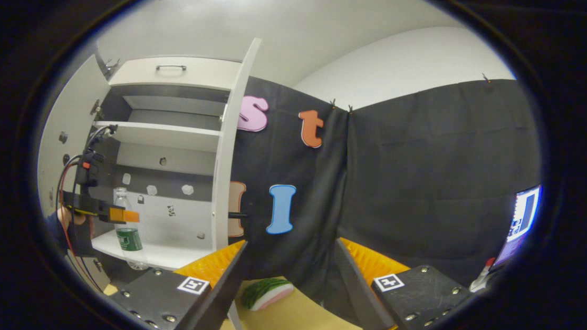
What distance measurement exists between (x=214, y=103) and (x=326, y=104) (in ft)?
2.797

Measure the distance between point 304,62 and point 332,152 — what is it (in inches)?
62.50

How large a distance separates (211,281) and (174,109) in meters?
0.729

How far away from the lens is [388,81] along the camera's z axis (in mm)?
1042

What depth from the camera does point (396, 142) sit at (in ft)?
2.772

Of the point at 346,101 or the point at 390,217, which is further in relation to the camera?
the point at 346,101

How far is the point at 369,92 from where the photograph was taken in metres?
1.175

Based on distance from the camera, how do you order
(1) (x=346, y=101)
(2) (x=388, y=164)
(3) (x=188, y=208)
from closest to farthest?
1. (3) (x=188, y=208)
2. (2) (x=388, y=164)
3. (1) (x=346, y=101)

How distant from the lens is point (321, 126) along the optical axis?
3.486 ft

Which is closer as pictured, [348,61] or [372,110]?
[372,110]

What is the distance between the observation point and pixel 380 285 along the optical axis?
5.9 cm

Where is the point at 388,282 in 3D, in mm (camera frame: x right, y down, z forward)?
(52, 71, 59)

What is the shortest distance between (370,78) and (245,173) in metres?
1.350

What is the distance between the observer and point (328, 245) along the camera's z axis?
946 millimetres

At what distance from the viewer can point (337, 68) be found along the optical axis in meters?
1.609

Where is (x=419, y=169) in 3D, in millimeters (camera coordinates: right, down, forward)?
(651, 19, 701)

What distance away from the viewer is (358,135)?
3.582ft

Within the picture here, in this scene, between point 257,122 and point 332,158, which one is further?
point 332,158

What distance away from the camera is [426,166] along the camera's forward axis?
0.670 m

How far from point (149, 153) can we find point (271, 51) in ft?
6.157

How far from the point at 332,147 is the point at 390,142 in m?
0.376

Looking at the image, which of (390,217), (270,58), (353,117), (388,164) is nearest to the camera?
(390,217)

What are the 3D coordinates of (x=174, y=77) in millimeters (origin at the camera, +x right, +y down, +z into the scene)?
(-367, -316, 363)
